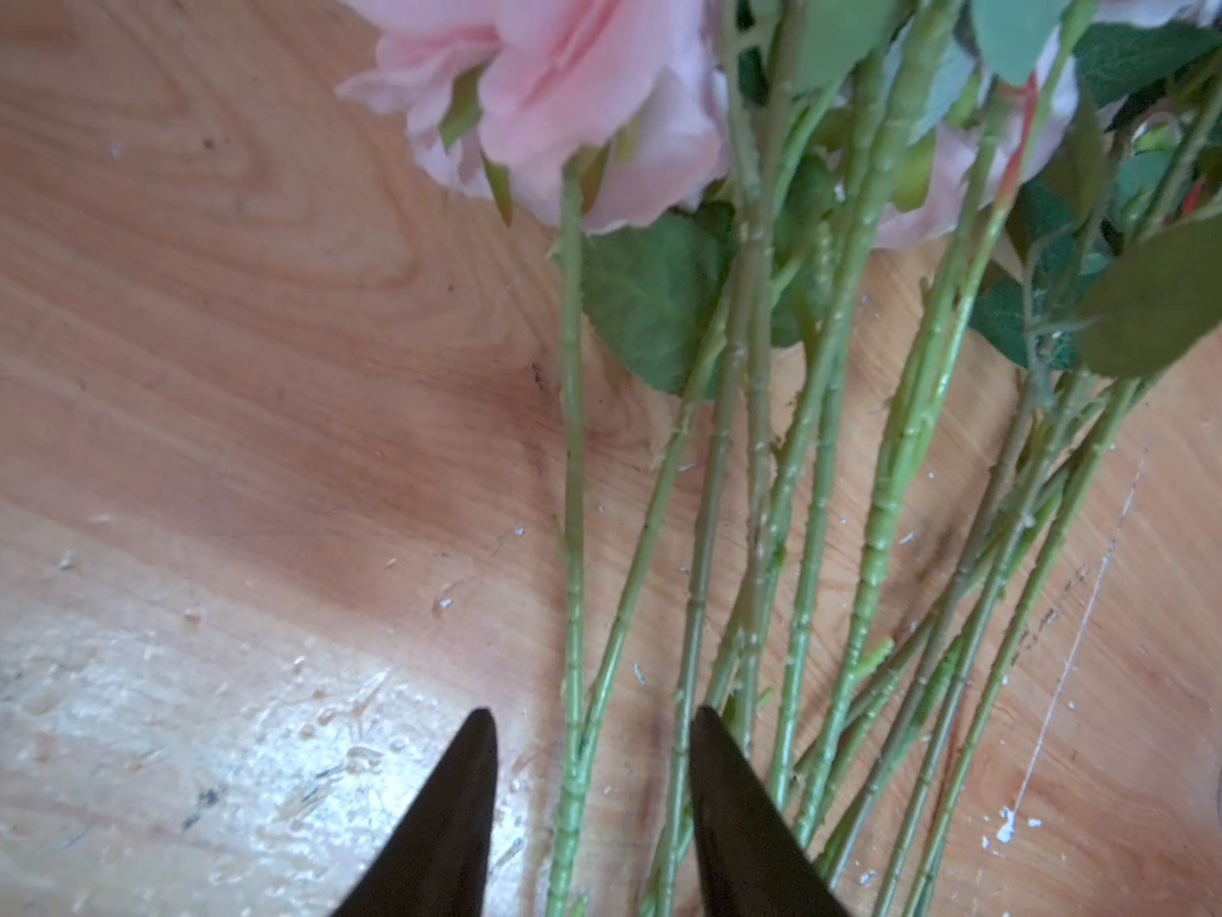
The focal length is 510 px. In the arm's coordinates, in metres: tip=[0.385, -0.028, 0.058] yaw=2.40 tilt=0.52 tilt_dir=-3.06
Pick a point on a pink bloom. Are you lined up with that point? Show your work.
Pink bloom: pixel (599, 68)
Spot straight below the gripper: (521, 632)
Error right in the image: about -0.004 m
Error up in the image: about 0.099 m
Image right, in the arm's axes = (cos(yaw), sin(yaw)) = (cos(2.40), sin(2.40)) = (-0.737, 0.675)
Image up, in the arm's axes = (-sin(yaw), cos(yaw)) = (-0.675, -0.737)
Move = error right * image right + error up * image up = -0.004 * (-0.737, 0.675) + 0.099 * (-0.675, -0.737) = (-0.064, -0.076) m
New position = tip + move = (0.385, -0.028) + (-0.064, -0.076) = (0.321, -0.104) m
Length of the move = sqrt((-0.064)^2 + (-0.076)^2) = 0.099 m
Lined up (within 0.02 m)? 0.099 >= 0.02, so no
